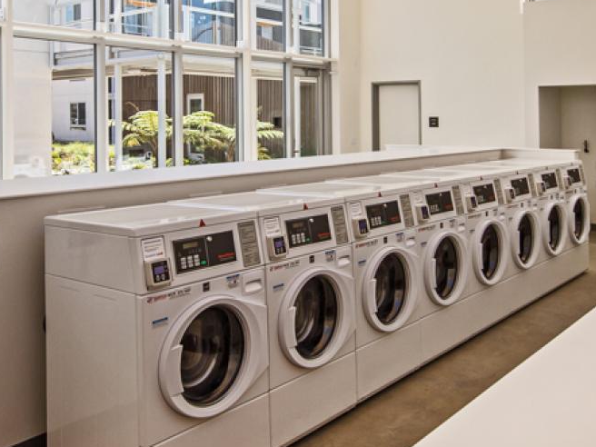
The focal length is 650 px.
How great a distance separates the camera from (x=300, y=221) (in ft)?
9.19

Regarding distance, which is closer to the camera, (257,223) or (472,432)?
(472,432)

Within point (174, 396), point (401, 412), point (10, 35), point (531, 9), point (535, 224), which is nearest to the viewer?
point (174, 396)

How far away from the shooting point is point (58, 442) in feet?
8.88

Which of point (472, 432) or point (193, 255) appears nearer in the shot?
point (472, 432)

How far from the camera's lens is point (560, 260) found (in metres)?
5.33

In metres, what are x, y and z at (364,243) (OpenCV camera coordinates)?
(0.33, 0.07, 3.16)

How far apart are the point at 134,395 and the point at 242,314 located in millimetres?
483

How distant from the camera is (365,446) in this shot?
9.75 ft

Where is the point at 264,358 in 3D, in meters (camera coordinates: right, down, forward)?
(-0.13, 0.51, 2.68)

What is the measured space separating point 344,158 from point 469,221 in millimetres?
1182

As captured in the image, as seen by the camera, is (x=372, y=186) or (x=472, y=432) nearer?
(x=472, y=432)

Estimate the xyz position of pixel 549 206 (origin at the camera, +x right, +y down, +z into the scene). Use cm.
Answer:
(195, -16, 502)

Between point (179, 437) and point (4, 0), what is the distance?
475cm

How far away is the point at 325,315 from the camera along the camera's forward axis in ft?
10.2

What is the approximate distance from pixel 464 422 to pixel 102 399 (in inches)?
65.9

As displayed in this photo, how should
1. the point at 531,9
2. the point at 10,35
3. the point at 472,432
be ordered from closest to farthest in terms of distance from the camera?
1. the point at 472,432
2. the point at 10,35
3. the point at 531,9

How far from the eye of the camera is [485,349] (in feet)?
13.4

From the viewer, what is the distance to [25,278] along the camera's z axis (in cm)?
273

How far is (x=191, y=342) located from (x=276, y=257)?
1.50 ft

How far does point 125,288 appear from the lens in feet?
7.42

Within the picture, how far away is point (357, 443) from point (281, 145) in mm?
6323

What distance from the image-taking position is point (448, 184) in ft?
12.5
